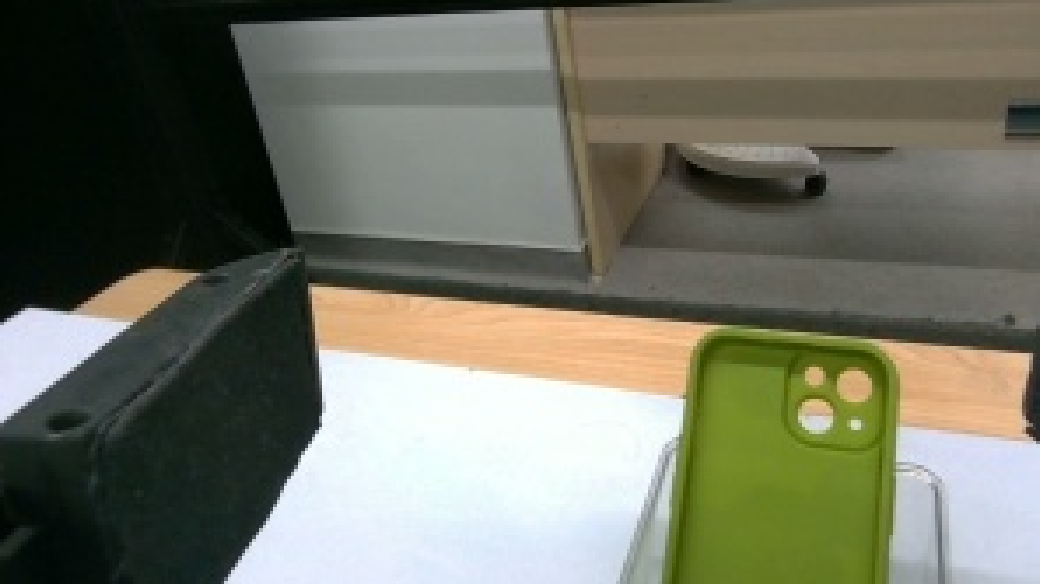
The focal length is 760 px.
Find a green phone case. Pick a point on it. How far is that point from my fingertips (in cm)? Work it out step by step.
Where the fingertips would meet: pixel (664, 271), depth ≈ 11.2 cm
Green phone case: pixel (782, 484), depth ≈ 27.4 cm
Forward = object depth - fingertip depth = 27.4 - 11.2 = 16.2 cm
Right of the fingertips ≈ 5.6 cm
Down from the fingertips ≈ 8.7 cm
Total distance = √(forward² + right² + down²) = √(16.2² + 5.6² + 8.7²) = 19.2 cm
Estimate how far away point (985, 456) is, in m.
0.36
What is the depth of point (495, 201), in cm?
170.4
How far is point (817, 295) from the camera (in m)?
1.59
